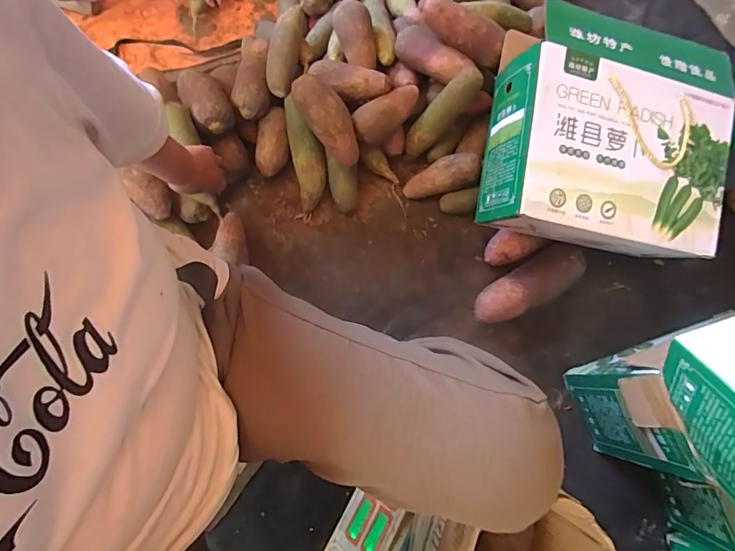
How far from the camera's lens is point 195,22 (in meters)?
0.88

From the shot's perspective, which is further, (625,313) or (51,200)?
(625,313)

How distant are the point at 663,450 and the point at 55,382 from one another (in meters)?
0.64

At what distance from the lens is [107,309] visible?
0.24m

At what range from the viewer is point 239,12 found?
2.996 feet

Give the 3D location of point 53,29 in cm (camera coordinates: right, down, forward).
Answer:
(-17.1, -13.4, 22.7)

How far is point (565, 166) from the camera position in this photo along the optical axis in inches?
23.98

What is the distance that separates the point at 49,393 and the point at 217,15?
92.9 cm

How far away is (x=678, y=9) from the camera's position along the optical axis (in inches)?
36.67

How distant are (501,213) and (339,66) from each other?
392 mm

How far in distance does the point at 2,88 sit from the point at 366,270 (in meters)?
0.65

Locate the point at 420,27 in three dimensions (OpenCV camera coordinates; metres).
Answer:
(0.096, -0.447, 0.745)

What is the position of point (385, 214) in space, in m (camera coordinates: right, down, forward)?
(0.036, -0.120, 0.827)

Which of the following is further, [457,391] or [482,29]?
[482,29]

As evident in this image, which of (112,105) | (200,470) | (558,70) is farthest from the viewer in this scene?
(558,70)

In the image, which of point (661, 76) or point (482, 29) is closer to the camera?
point (661, 76)

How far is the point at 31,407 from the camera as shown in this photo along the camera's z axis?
222 millimetres

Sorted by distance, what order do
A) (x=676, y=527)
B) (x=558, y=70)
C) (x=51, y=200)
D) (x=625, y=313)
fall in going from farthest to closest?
(x=625, y=313), (x=676, y=527), (x=558, y=70), (x=51, y=200)

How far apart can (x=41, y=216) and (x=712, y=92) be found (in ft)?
2.85

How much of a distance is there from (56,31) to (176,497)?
324 mm

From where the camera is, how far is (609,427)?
664mm

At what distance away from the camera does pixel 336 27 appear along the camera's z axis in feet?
2.49

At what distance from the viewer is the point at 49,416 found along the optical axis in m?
0.23
